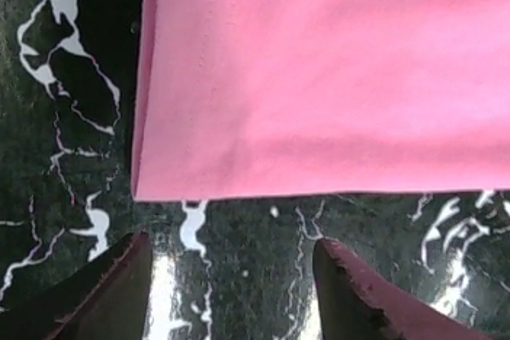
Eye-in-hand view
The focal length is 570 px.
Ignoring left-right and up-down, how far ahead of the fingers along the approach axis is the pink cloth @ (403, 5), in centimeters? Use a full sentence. The forward offset of the pink cloth @ (403, 5) from the gripper's fingertips along the gripper's pointing direction is 7.4 centimeters.
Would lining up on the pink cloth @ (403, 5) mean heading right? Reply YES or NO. YES
